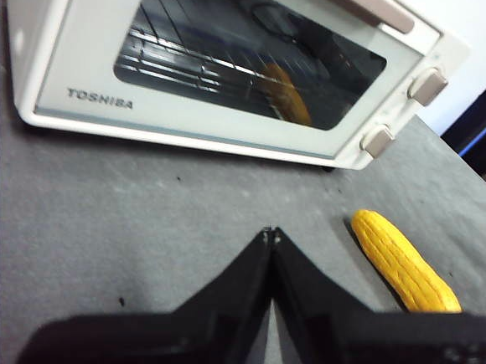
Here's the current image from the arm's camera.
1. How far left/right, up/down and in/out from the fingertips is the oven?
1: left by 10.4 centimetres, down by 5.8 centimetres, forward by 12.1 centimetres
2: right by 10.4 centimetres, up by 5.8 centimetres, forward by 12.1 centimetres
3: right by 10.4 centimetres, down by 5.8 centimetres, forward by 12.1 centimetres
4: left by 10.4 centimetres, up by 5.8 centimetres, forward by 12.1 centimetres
4: left by 10.4 centimetres, up by 5.8 centimetres, forward by 12.1 centimetres
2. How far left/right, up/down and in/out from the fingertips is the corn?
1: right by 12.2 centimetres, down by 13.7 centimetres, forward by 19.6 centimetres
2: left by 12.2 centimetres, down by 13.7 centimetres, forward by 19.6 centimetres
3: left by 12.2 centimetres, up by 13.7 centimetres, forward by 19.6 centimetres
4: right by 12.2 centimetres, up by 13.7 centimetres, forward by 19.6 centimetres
1: right by 12.2 centimetres, down by 13.7 centimetres, forward by 19.6 centimetres
